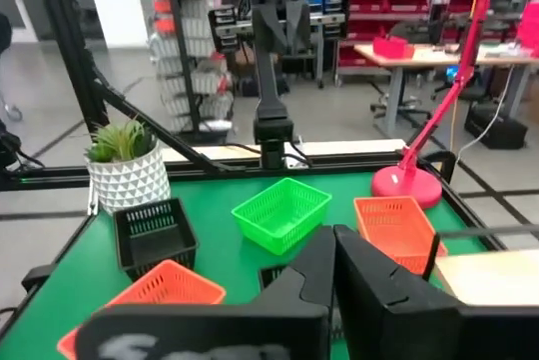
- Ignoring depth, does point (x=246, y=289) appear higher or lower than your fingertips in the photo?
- lower
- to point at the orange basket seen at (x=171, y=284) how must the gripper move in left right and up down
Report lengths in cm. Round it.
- left by 19 centimetres, down by 23 centimetres
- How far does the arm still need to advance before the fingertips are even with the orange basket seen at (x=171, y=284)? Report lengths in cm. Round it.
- 28 centimetres
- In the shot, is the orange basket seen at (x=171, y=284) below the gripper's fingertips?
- yes
